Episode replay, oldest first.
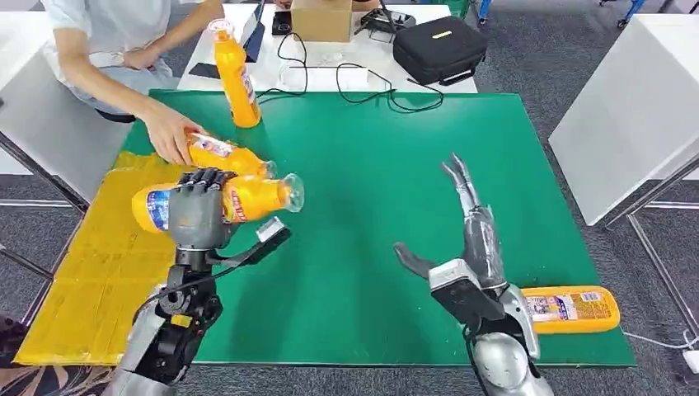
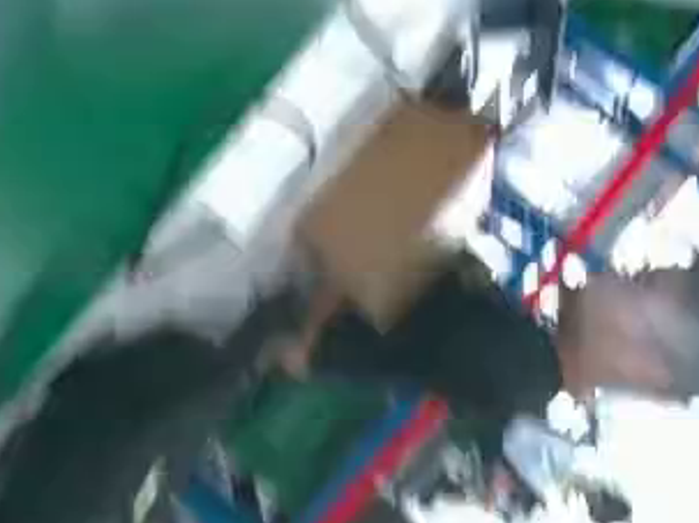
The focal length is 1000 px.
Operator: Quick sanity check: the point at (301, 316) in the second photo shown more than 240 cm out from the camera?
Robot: nope
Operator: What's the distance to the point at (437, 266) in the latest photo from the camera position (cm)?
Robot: The estimated depth of the point at (437, 266) in the latest photo from the camera is 120.4 cm.
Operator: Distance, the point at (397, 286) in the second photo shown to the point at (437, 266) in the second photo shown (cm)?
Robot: The point at (397, 286) in the second photo shown and the point at (437, 266) in the second photo shown sit about 8.6 cm from each other.
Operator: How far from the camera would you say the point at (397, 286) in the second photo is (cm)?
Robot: The photo places the point at (397, 286) in the second photo at a depth of 113.7 cm.
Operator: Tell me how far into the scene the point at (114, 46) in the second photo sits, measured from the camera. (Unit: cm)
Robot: The photo places the point at (114, 46) in the second photo at a depth of 58.8 cm.
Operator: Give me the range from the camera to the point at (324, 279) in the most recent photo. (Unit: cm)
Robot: The camera sees the point at (324, 279) in the most recent photo at a depth of 115.1 cm.
